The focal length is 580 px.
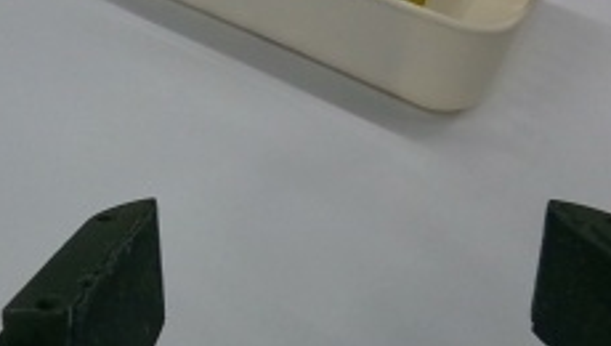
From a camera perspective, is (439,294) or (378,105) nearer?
(439,294)

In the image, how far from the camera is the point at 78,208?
0.199m

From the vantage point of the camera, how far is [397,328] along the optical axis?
0.587ft

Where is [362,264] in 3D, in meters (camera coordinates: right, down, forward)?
(0.019, 0.031, 0.194)

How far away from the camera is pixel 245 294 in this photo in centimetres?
18.2

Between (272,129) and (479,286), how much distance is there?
10.0 centimetres

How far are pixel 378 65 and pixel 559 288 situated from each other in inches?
6.07

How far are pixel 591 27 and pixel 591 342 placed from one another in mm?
264

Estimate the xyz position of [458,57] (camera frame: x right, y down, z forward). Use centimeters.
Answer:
(5.6, -4.2, 21.4)

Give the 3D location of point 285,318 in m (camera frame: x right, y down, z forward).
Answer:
(-0.006, 0.045, 0.178)

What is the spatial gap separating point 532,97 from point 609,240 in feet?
0.631

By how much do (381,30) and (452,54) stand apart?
28 millimetres

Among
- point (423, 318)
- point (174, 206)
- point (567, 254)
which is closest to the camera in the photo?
point (567, 254)

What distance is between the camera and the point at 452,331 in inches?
7.10

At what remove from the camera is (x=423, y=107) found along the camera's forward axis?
0.821 ft

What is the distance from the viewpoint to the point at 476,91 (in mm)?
234

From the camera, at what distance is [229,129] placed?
0.232 meters

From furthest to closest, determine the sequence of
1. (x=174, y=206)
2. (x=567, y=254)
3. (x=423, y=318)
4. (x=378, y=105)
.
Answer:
1. (x=378, y=105)
2. (x=174, y=206)
3. (x=423, y=318)
4. (x=567, y=254)

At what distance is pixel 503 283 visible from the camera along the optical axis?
0.194 meters

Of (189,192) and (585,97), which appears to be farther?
(585,97)

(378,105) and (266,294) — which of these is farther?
(378,105)

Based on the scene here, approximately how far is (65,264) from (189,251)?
116 mm

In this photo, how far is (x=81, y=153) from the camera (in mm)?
216
